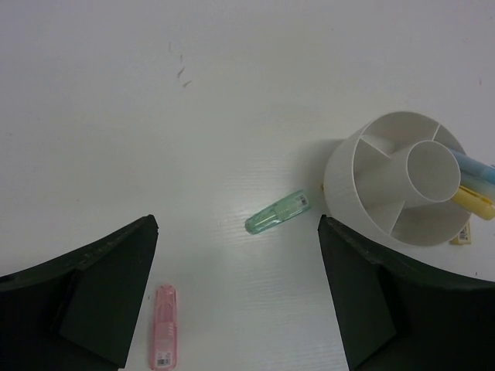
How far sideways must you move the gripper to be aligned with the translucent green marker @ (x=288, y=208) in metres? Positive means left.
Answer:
-0.05
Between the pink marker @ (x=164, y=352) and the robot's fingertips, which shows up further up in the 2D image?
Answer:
the robot's fingertips
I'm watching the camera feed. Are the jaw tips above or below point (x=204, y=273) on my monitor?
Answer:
above
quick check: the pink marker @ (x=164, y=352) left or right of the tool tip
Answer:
left
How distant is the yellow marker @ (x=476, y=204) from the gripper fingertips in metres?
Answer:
0.28
